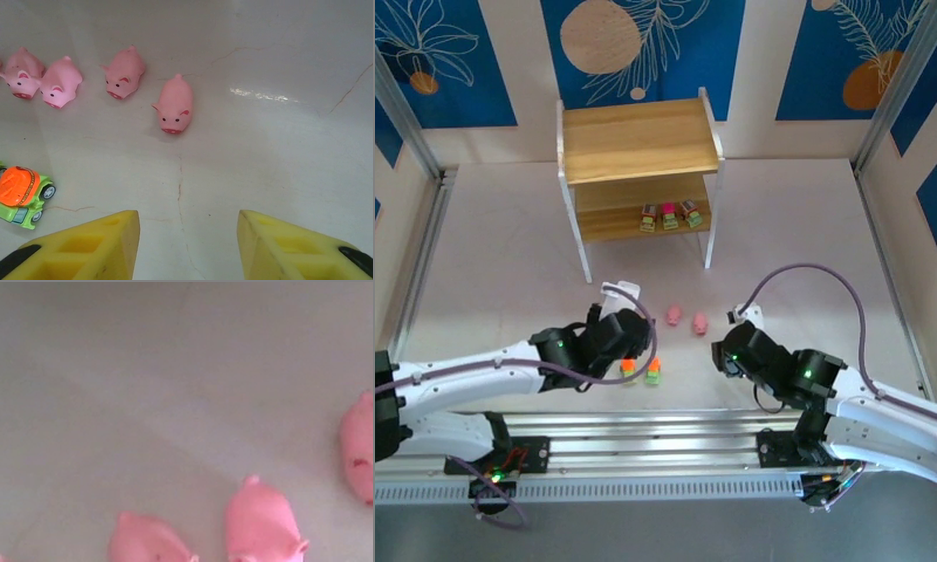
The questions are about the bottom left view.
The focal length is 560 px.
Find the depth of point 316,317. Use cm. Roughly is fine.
30 centimetres
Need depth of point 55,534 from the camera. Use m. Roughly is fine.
0.26 metres
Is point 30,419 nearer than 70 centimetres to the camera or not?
Yes
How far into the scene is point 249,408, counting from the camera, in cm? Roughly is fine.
28 centimetres
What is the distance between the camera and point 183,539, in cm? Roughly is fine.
25 centimetres
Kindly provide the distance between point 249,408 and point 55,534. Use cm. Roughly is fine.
11 centimetres
